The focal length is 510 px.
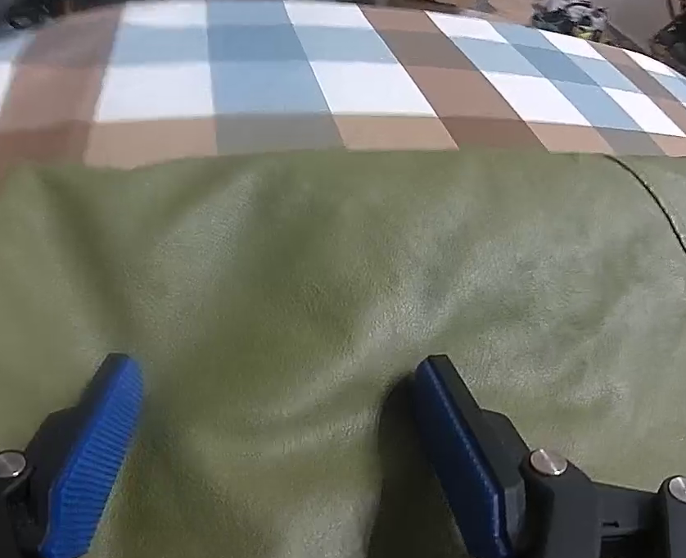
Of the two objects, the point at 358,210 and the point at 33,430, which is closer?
the point at 33,430

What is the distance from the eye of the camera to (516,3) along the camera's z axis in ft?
5.554

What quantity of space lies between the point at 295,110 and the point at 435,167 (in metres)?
0.111

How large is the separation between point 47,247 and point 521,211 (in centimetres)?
14.3

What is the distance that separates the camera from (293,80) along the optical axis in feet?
0.862

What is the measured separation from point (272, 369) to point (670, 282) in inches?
5.69

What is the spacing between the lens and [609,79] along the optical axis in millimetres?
363

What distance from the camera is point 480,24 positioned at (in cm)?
38.6

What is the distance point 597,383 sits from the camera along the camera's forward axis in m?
0.127

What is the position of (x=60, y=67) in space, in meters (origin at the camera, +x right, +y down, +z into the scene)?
(-0.160, -0.120, 0.237)

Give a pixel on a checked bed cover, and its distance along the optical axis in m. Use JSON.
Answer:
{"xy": [277, 73], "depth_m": 0.266}

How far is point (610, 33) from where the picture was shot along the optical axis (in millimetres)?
1418

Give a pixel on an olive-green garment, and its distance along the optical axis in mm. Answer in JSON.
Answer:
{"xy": [358, 286], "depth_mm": 125}

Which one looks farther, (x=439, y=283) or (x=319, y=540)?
(x=439, y=283)

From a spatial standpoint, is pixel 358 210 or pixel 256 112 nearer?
pixel 358 210

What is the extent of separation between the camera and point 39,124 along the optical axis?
0.202m

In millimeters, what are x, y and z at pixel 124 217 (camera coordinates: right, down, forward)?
(-56, -15, 121)

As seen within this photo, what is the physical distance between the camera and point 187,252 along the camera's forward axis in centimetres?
12.1
